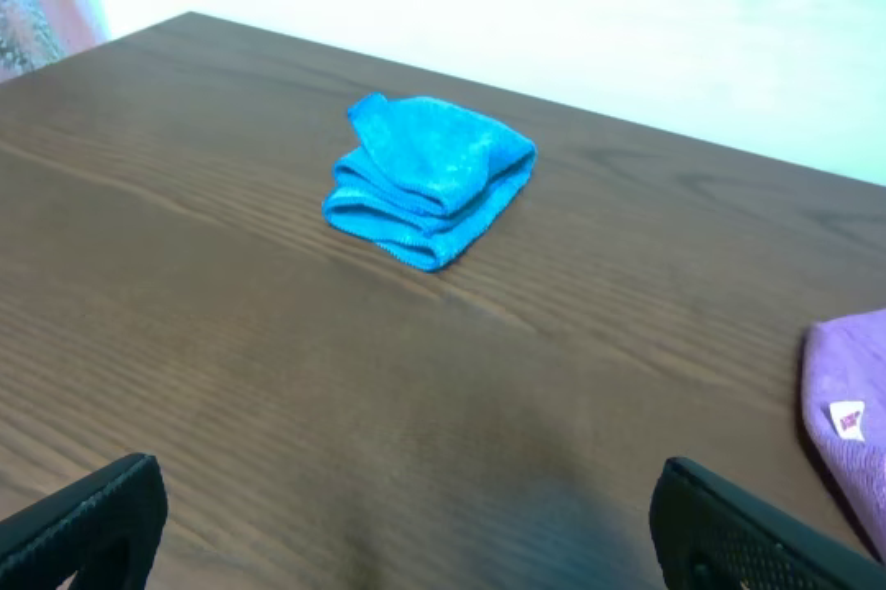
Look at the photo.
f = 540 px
Is the tag at [847, 410] situated within 20 centimeters of the tips of the gripper's fingers, straight-line?
1: Yes
2: No
2
If the gripper moves right, does it get farther from the lilac cloth at [865, 349]?
1: Yes
2: No
2
If we drive the gripper forward 40 centimeters, do the fingertips stop short of the point where they'd be even with the lilac cloth at [865, 349]?
1: Yes
2: No
2
